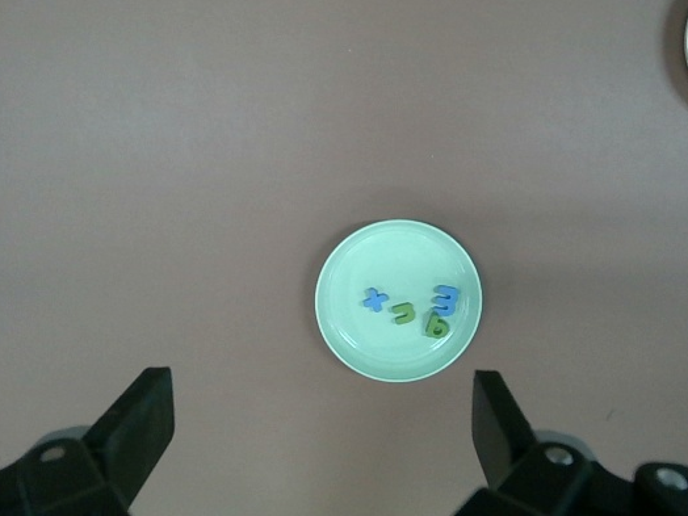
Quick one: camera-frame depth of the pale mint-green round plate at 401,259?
627 mm or so.
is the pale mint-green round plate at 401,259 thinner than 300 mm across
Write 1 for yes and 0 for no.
1
